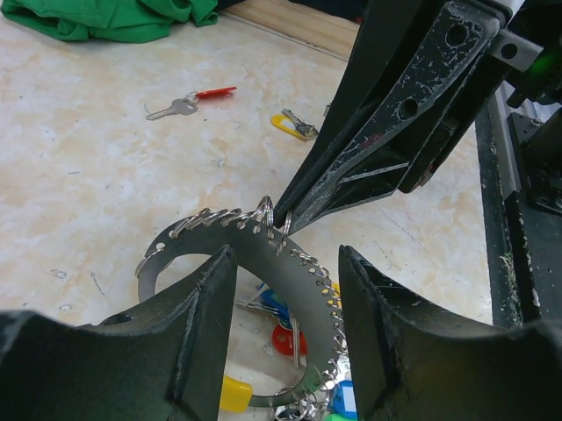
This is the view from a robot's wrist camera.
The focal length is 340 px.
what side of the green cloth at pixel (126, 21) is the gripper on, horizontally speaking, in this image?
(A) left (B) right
(B)
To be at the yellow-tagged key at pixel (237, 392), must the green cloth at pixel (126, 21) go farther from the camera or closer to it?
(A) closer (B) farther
(A)
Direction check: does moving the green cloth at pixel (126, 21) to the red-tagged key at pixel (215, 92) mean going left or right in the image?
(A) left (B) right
(B)
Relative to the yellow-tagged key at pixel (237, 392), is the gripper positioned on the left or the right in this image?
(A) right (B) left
(A)
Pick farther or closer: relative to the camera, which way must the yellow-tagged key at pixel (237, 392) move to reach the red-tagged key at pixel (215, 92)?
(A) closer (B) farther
(B)
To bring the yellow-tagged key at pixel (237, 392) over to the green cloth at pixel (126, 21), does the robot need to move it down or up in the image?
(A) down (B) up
(B)
